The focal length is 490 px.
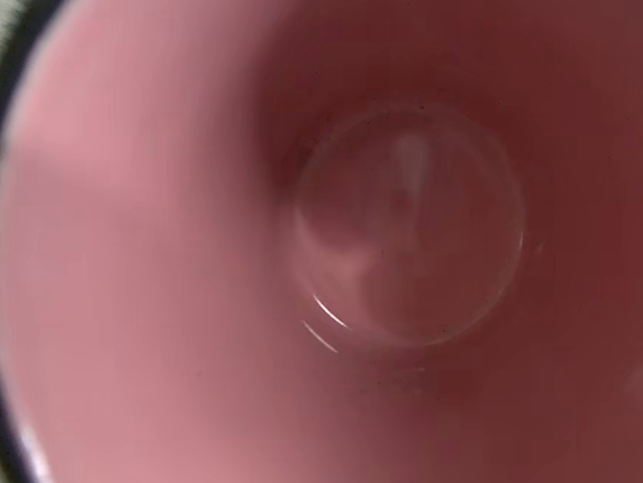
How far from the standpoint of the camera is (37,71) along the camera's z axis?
0.058 metres

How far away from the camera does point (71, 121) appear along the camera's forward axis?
6.1 cm

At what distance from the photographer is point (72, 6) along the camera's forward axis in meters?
0.057

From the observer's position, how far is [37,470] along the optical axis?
0.058 metres

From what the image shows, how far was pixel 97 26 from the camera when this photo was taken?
0.059m

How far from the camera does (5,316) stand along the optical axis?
5.9cm

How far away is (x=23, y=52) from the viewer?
5.7 cm
